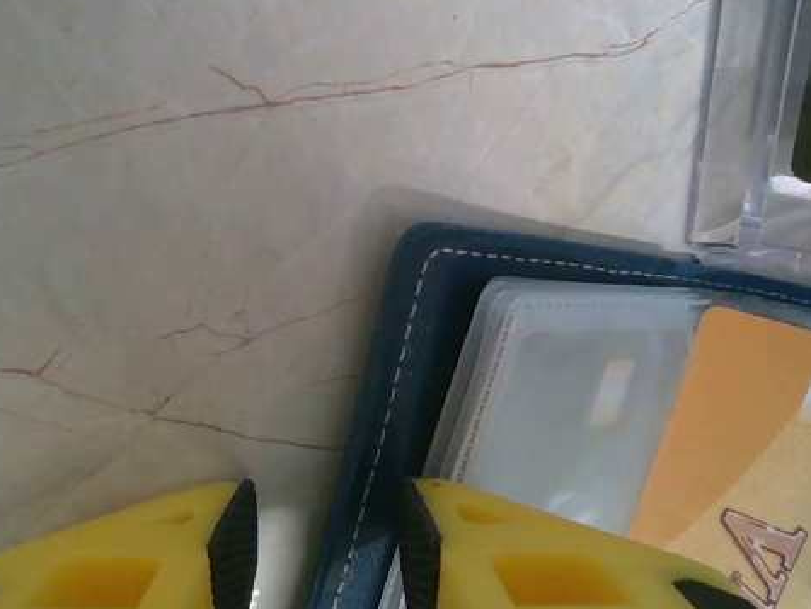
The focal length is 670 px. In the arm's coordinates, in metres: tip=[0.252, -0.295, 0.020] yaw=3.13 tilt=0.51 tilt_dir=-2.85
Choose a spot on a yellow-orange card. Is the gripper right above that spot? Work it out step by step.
Yellow-orange card: at (760, 492)
Where the gripper would land: (321, 507)
Error right in the picture ≈ 0.078 m
Error up in the picture ≈ -0.014 m, after correcting for the viewing angle (in raw pixels, the point is above the landing spot)
Picture right, in the arm's axes = (cos(yaw), sin(yaw)) = (cos(3.13), sin(3.13)) = (-1.000, 0.012)
Picture up, in the arm's axes = (-sin(yaw), cos(yaw)) = (-0.012, -1.000)
Move = error right * picture right + error up * picture up = 0.078 * (-1.000, 0.012) + (-0.014) * (-0.012, -1.000) = (-0.078, 0.015) m
New position = tip + move = (0.252, -0.295) + (-0.078, 0.015) = (0.174, -0.280) m
Distance to move = sqrt((-0.078)^2 + 0.015^2) = 0.079 m
Lined up (within 0.02 m)? 0.079 >= 0.02, so no
